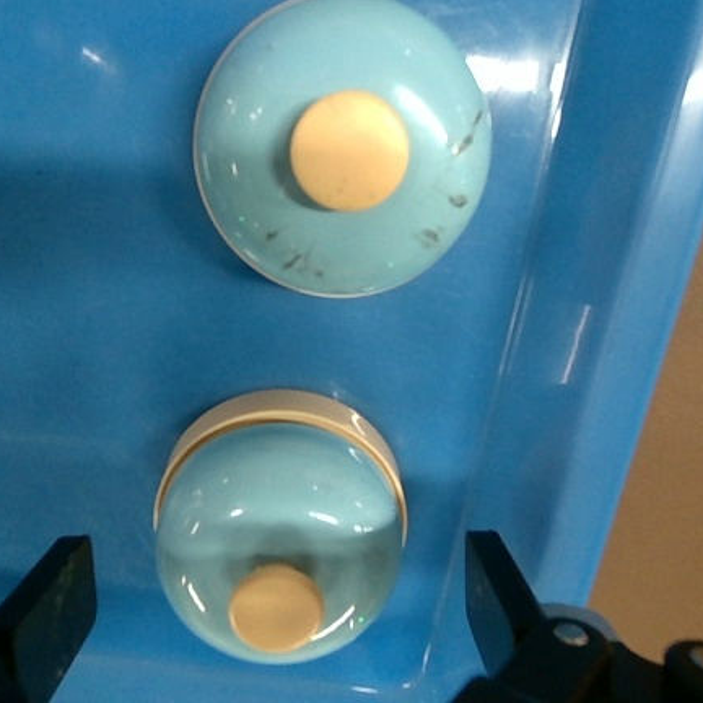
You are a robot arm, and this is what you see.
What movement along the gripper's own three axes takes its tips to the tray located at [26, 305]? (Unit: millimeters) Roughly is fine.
left by 62, up by 63 and back by 0
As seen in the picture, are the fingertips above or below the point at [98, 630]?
above
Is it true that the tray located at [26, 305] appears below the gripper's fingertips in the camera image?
no
